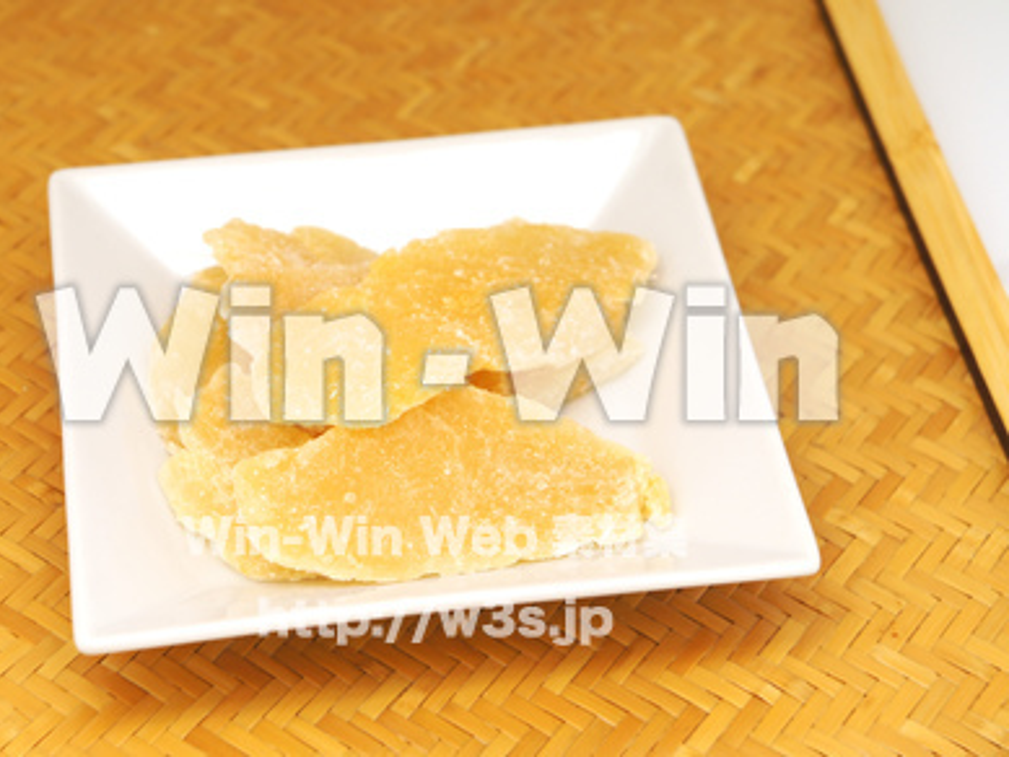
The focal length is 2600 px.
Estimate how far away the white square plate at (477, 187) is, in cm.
57.6
